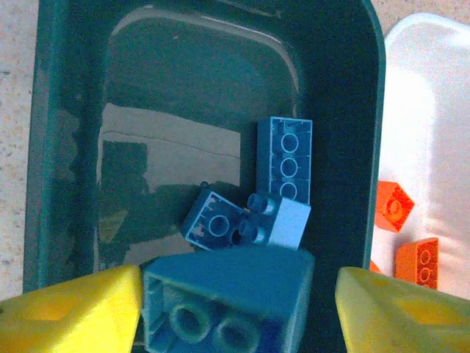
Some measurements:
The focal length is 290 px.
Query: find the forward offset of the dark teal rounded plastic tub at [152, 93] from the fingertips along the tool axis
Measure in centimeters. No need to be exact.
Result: 11 cm
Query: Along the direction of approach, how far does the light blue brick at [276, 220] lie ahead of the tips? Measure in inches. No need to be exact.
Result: 2 in
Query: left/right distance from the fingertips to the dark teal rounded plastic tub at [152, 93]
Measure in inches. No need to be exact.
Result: Left: 2 in
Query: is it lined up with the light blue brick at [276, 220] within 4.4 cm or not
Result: Yes
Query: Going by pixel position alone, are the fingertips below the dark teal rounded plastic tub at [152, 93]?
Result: Yes
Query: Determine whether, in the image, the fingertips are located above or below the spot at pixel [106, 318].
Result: Above
